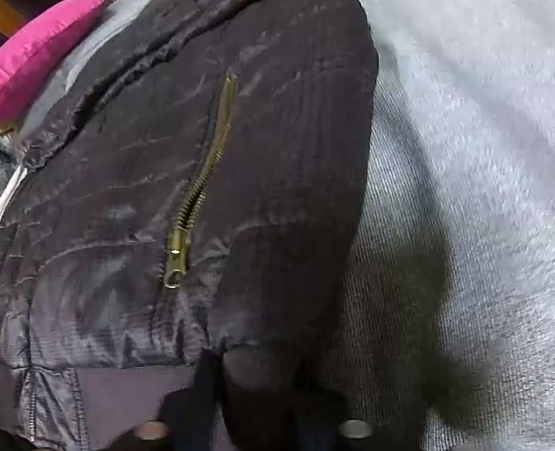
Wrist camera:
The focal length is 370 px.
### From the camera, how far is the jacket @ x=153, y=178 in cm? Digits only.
21.4

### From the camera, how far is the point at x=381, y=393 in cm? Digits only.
11.1

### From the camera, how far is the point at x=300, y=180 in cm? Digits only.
14.3

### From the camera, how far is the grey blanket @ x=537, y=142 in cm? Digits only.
12.1

